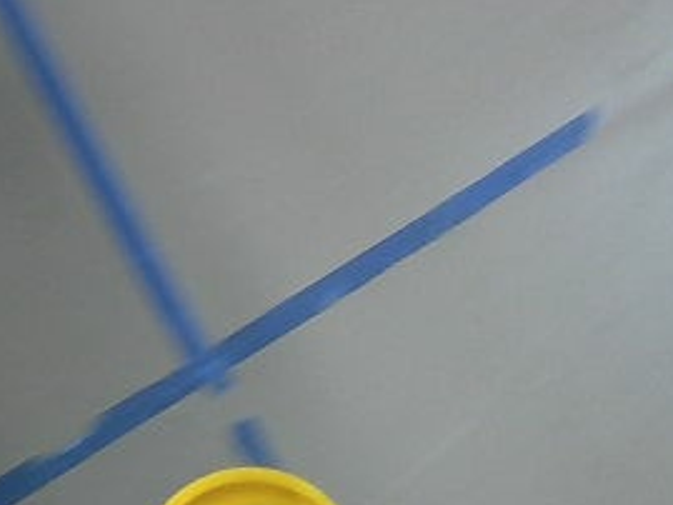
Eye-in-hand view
| the spot at (629, 406) distance from viewpoint (millimetres) | 467 |
| the spot at (126, 111) observed depth (millimetres) | 396 |
| estimated depth of the spot at (534, 328) (millimetres) | 453 |
| camera depth of the spot at (479, 146) (millimetres) | 454 |
| measured depth of the spot at (386, 126) (millimetres) | 438 |
| the spot at (651, 321) depth estimate (millimetres) | 477 |
| depth at the spot at (354, 311) (millimetres) | 422 |
